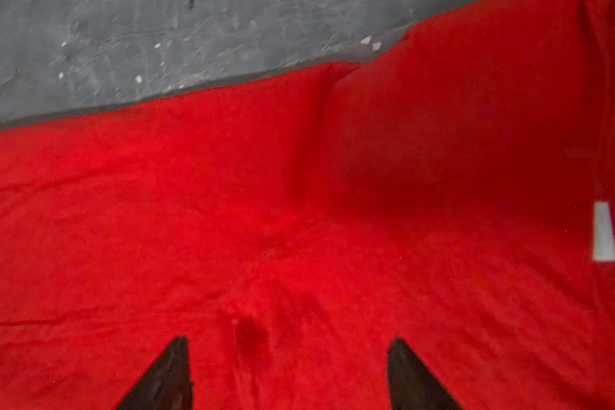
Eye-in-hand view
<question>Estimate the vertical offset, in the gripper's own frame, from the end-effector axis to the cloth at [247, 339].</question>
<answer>down 85 millimeters</answer>
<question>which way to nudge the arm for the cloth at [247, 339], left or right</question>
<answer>left</answer>
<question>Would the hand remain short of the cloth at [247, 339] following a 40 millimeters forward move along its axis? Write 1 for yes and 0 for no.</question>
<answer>1</answer>
